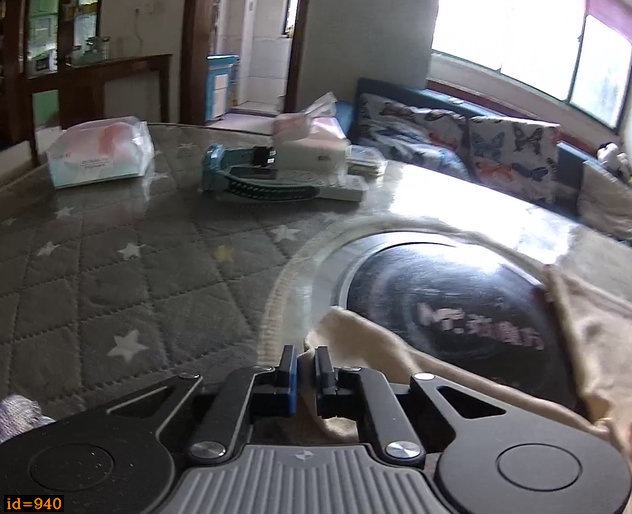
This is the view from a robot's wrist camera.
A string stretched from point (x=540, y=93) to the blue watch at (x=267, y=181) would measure 2863 millimetres.
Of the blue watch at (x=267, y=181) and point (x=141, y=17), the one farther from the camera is point (x=141, y=17).
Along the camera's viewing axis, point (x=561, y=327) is 245 millimetres out.
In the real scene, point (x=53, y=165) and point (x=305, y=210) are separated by 312 millimetres, point to point.
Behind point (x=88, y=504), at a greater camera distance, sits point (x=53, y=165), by 267 millimetres.
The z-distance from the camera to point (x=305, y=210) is 335 millimetres.
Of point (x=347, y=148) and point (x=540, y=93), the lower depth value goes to point (x=347, y=148).
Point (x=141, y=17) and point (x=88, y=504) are 2756 millimetres apart.
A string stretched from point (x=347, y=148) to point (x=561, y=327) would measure 300 millimetres.
